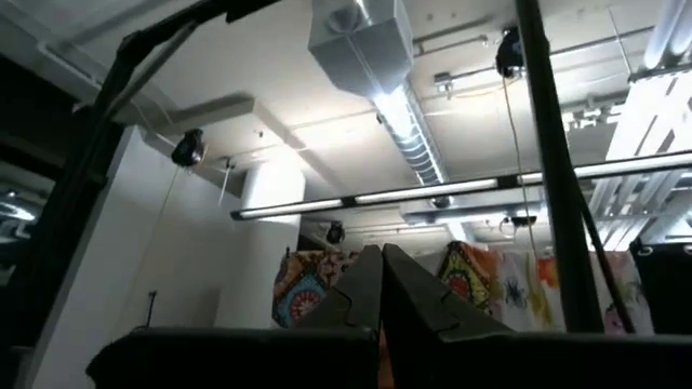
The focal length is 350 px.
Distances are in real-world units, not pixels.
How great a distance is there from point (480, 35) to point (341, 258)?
1670mm

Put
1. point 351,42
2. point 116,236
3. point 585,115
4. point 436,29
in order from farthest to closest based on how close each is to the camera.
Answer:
point 116,236 > point 585,115 > point 436,29 > point 351,42

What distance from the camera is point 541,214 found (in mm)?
3592

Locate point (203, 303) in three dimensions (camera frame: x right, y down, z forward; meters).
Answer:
(-1.424, 1.030, 3.409)

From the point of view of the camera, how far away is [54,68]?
103.95 inches

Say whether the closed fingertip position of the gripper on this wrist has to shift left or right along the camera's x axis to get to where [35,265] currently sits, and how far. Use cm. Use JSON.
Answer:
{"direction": "left", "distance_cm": 59.5}

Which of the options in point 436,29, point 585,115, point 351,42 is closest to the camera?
point 351,42

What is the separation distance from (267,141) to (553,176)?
3.319m

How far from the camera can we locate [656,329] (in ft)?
4.610

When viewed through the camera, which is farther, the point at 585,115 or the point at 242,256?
the point at 242,256

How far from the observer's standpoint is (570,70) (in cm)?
230.6

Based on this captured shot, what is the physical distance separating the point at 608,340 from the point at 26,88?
12.004 ft

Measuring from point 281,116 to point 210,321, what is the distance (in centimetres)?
209.1

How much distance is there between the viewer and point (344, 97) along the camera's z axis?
2.837 meters

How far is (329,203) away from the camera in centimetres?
266.1

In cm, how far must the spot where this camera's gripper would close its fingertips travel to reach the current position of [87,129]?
89.7

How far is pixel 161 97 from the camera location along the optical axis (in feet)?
10.234

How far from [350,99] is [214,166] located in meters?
1.849

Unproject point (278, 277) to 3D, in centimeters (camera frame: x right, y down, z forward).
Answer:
(-41.6, 46.4, 204.8)

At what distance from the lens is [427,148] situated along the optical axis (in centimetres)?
284.4

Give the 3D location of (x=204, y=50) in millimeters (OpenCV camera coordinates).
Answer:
(-1080, -1102, 2598)

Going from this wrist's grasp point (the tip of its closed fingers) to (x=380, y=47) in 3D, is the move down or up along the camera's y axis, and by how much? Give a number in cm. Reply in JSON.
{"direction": "up", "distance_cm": 85.0}

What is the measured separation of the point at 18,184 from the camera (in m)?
2.967

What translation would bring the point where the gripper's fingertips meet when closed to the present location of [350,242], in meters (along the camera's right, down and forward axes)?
(0.006, 0.557, 4.404)

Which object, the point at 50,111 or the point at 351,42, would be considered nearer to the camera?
the point at 351,42

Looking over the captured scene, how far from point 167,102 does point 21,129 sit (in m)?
1.041

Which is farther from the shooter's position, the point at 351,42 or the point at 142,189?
the point at 142,189
